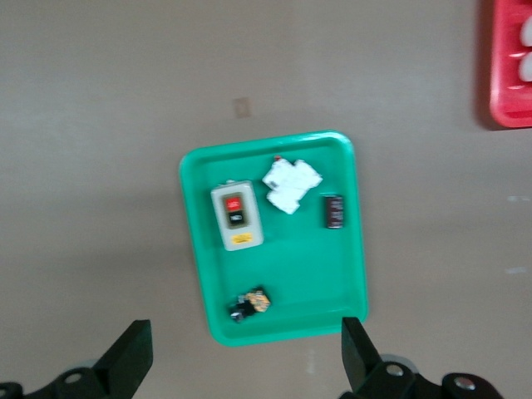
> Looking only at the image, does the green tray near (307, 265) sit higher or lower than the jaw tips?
Higher
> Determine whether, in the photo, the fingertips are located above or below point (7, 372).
Above
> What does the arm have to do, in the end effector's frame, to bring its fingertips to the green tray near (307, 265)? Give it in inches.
Right by 3.0 inches, down by 3.0 inches and forward by 14.6 inches
